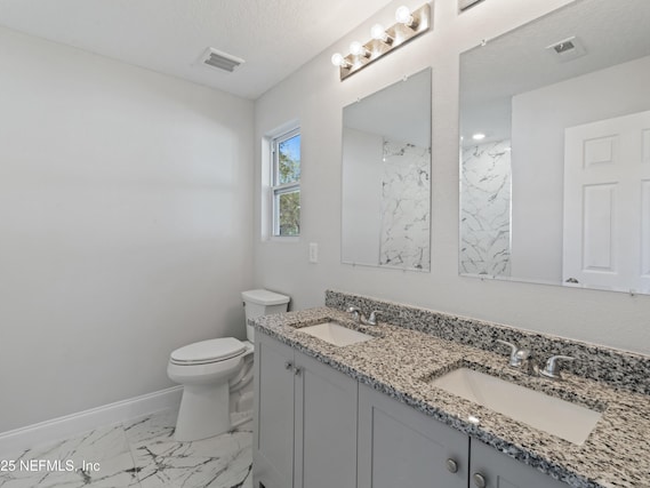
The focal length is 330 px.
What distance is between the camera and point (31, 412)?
6.65 feet

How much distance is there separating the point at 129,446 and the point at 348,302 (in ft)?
5.12

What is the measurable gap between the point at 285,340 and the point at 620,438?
1059mm

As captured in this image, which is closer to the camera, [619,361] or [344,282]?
[619,361]

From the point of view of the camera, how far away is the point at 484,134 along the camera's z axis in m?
1.25

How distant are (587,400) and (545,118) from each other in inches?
35.0

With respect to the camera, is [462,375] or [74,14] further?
[74,14]

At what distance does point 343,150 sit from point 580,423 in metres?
1.60

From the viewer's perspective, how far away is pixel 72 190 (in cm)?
213

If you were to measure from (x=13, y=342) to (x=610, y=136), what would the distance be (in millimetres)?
2960

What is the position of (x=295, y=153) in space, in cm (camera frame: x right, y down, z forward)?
(-22, -70, 258)

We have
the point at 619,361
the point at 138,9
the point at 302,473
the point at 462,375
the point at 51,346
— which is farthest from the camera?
the point at 51,346

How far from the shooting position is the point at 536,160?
112 cm

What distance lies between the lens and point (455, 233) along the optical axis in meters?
1.36

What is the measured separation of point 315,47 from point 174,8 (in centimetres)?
78

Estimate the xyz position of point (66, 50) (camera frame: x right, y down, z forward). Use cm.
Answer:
(-158, -118, 211)

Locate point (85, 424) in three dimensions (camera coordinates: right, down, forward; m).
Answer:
(-1.50, 1.14, 2.16)

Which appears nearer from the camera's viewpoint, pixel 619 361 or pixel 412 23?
pixel 619 361

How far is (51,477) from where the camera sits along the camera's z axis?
1756 mm

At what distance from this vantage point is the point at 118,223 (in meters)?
2.28

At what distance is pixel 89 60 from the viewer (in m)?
2.17

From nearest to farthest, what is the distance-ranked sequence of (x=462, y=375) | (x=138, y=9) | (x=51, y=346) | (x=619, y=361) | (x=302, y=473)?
(x=619, y=361)
(x=462, y=375)
(x=302, y=473)
(x=138, y=9)
(x=51, y=346)

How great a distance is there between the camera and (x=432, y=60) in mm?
1445
